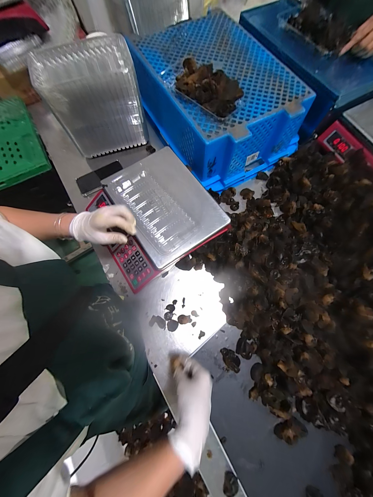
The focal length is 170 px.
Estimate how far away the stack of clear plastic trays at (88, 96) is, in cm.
52.7
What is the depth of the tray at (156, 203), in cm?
43.5
